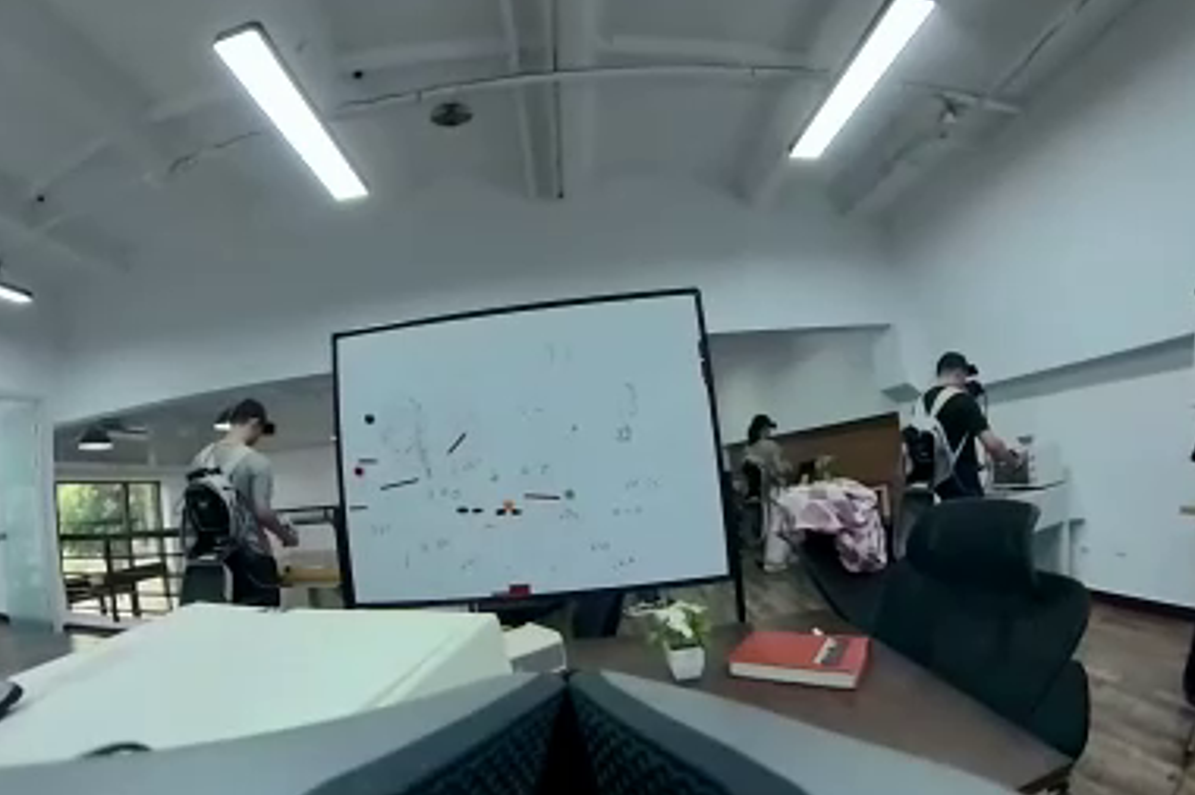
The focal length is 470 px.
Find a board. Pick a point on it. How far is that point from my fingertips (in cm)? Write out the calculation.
Where the fingertips would meet: pixel (543, 667), depth ≈ 10.7 cm
Board: pixel (526, 447), depth ≈ 144.3 cm
Ahead = object depth − fingertip depth = 144.3 − 10.7 = 133.6 cm
Right of the fingertips ≈ -13.4 cm
Down from the fingertips ≈ -4.1 cm
Distance = √(ahead² + right² + down²) = √(133.6² + (-13.4)² + (-4.1)²) = 134.3 cm
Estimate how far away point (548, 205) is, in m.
3.627
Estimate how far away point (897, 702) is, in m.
0.651
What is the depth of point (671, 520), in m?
1.407
